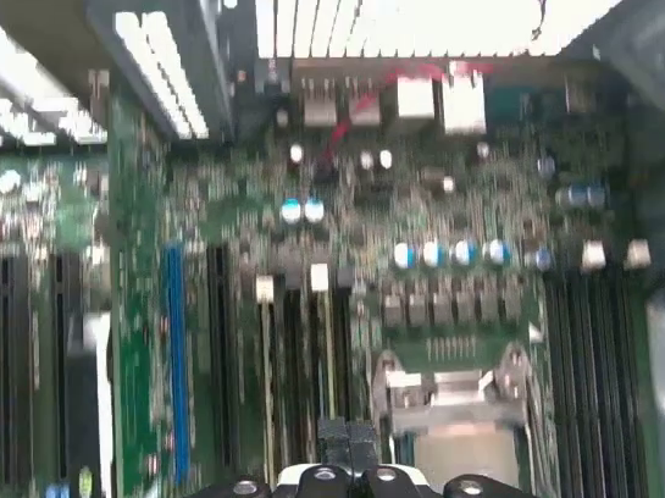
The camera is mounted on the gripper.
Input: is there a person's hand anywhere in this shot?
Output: No, there's no hand in view.
Input: Compare the depth of point [491, 474] and point [144, 452]. Which is farther?
Output: point [491, 474]
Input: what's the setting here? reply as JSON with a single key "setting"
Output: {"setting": "inside an open computer or server chassis"}
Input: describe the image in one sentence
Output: A motion-blurred view of green circuit boards with long slots, blue-and-white capacitors and a metal bracket, with bright vented panels at the top and dark gripper parts at the bottom edge.
